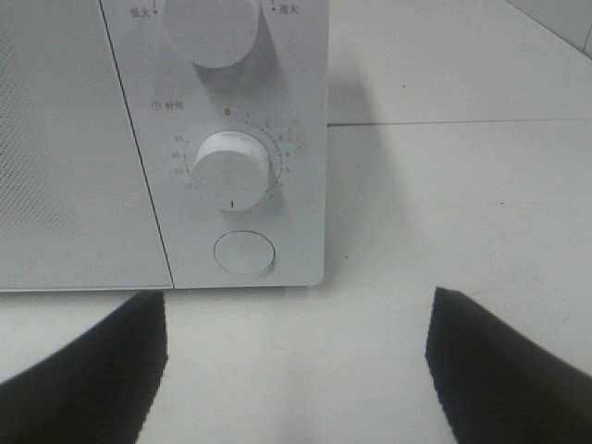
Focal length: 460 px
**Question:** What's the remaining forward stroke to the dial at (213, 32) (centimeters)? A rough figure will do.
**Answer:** 10 centimeters along the approach axis.

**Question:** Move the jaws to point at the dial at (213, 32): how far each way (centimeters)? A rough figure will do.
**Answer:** Move the gripper 3 centimeters to the left and 7 centimeters up.

